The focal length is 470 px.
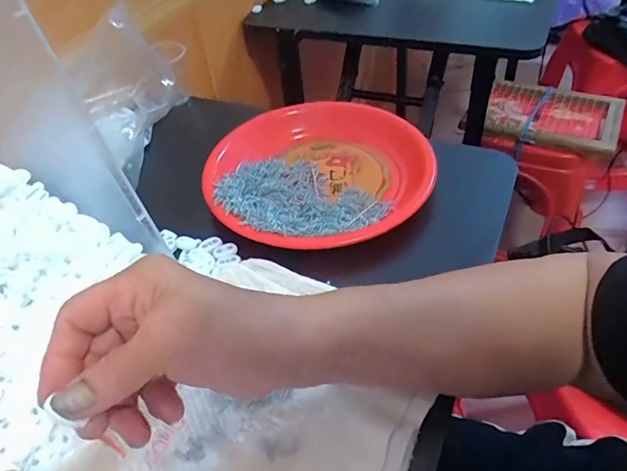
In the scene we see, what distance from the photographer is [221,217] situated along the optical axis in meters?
0.44

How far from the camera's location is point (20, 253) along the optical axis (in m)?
0.35

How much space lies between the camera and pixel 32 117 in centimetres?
39.7

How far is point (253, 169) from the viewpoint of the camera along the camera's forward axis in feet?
1.69

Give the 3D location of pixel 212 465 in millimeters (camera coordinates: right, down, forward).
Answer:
(-63, 144, 297)

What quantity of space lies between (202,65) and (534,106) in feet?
2.54

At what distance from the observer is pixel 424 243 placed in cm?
63.8

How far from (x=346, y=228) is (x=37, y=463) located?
0.931ft

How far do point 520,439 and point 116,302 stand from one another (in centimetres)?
40.3

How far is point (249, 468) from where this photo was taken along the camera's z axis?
0.29 metres

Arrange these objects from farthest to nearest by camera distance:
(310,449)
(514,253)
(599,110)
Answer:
(599,110) → (514,253) → (310,449)

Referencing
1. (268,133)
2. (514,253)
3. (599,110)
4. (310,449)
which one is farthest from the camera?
(599,110)

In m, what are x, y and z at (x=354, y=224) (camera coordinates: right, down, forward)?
(0.037, -0.010, 0.435)

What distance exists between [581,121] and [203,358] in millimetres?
1142

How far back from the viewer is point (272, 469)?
0.951 ft

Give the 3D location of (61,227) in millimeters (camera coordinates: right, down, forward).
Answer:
(-202, -6, 380)

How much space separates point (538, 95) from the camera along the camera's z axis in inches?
44.48

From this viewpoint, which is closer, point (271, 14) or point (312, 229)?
point (312, 229)

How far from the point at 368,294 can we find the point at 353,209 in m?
0.19

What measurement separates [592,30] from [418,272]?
96.6cm

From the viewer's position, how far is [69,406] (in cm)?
22.6

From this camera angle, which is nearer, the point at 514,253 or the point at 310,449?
the point at 310,449

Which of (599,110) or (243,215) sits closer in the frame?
(243,215)
